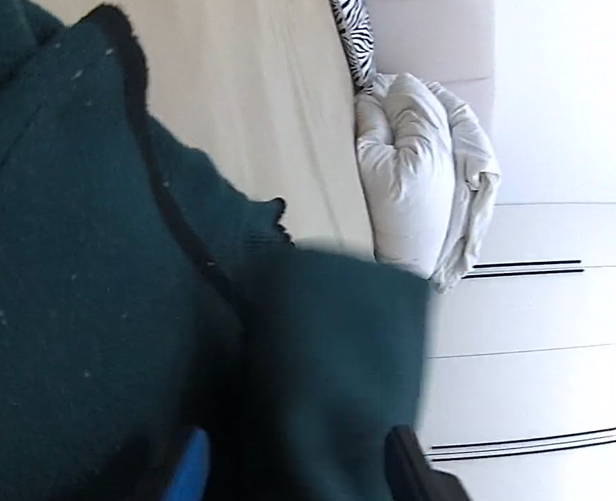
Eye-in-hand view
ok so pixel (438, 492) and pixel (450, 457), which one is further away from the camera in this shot pixel (450, 457)
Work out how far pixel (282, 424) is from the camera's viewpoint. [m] ~0.12 m
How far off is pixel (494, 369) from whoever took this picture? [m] ~1.77 m
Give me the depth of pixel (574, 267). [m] ~1.91 m
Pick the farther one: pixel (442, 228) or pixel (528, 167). pixel (528, 167)
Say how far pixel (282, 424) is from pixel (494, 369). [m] ~1.92 m
